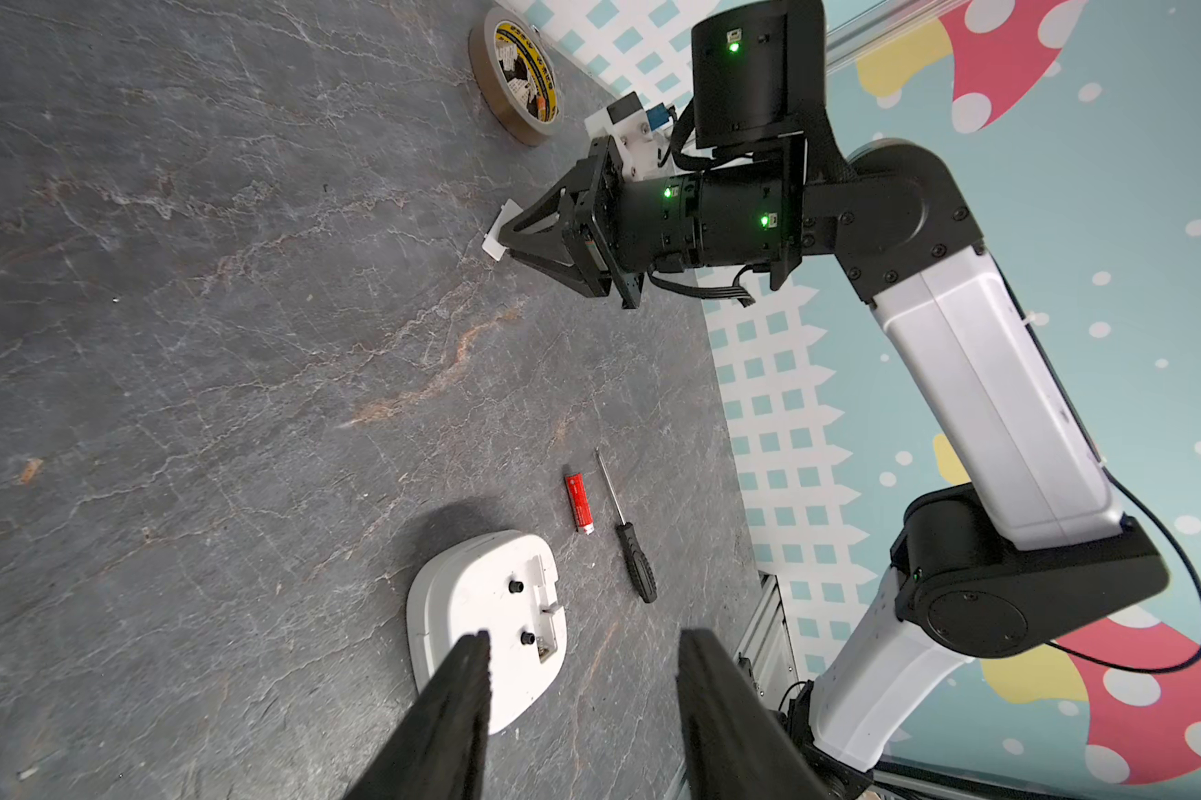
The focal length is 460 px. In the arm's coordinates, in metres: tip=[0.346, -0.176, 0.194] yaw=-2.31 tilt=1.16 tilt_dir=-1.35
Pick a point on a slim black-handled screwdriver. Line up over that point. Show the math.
Slim black-handled screwdriver: pixel (630, 549)
Where the gripper would land: (245, 628)
Error right in the image ≈ 0.300 m
Error up in the image ≈ 0.048 m
Image right, in the arm's axes = (cos(yaw), sin(yaw)) = (cos(-2.31), sin(-2.31)) = (-0.674, -0.739)
Image up, in the arm's axes = (-sin(yaw), cos(yaw)) = (0.739, -0.674)
Move = error right · image right + error up · image up = 0.300 · (-0.674, -0.739) + 0.048 · (0.739, -0.674) = (-0.167, -0.254) m
Goal = tip + move = (0.346, -0.176) + (-0.167, -0.254) = (0.179, -0.430) m
Length of the move = √((-0.167)² + (-0.254)²) = 0.304 m
Lined up before moving (within 0.02 m)? 0.304 ≥ 0.02, so no
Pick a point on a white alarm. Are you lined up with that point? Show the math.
White alarm: pixel (478, 615)
Where the gripper would land: (245, 628)
Error right in the image ≈ 0.096 m
Error up in the image ≈ 0.003 m
Image right, in the arm's axes = (cos(yaw), sin(yaw)) = (cos(-2.31), sin(-2.31)) = (-0.674, -0.739)
Image up, in the arm's axes = (-sin(yaw), cos(yaw)) = (0.739, -0.674)
Move = error right · image right + error up · image up = 0.096 · (-0.674, -0.739) + 0.003 · (0.739, -0.674) = (-0.062, -0.073) m
Goal = tip + move = (0.346, -0.176) + (-0.062, -0.073) = (0.284, -0.249) m
Length of the move = √((-0.062)² + (-0.073)²) = 0.096 m
Lined up (within 0.02 m)? 0.096 ≥ 0.02, so no
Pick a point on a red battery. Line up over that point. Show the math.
Red battery: pixel (580, 504)
Where the gripper would land: (245, 628)
Error right in the image ≈ 0.221 m
Error up in the image ≈ 0.077 m
Image right, in the arm's axes = (cos(yaw), sin(yaw)) = (cos(-2.31), sin(-2.31)) = (-0.674, -0.739)
Image up, in the arm's axes = (-sin(yaw), cos(yaw)) = (0.739, -0.674)
Move = error right · image right + error up · image up = 0.221 · (-0.674, -0.739) + 0.077 · (0.739, -0.674) = (-0.092, -0.215) m
Goal = tip + move = (0.346, -0.176) + (-0.092, -0.215) = (0.254, -0.391) m
Length of the move = √((-0.092)² + (-0.215)²) = 0.234 m
Lined up before moving (within 0.02 m)? 0.234 ≥ 0.02, so no
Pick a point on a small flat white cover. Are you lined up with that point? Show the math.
Small flat white cover: pixel (494, 248)
Where the gripper would land: (245, 628)
Error right in the image ≈ 0.112 m
Error up in the image ≈ 0.251 m
Image right, in the arm's axes = (cos(yaw), sin(yaw)) = (cos(-2.31), sin(-2.31)) = (-0.674, -0.739)
Image up, in the arm's axes = (-sin(yaw), cos(yaw)) = (0.739, -0.674)
Move = error right · image right + error up · image up = 0.112 · (-0.674, -0.739) + 0.251 · (0.739, -0.674) = (0.110, -0.252) m
Goal = tip + move = (0.346, -0.176) + (0.110, -0.252) = (0.456, -0.428) m
Length of the move = √(0.110² + (-0.252)²) = 0.275 m
Lined up (within 0.02 m)? 0.275 ≥ 0.02, so no
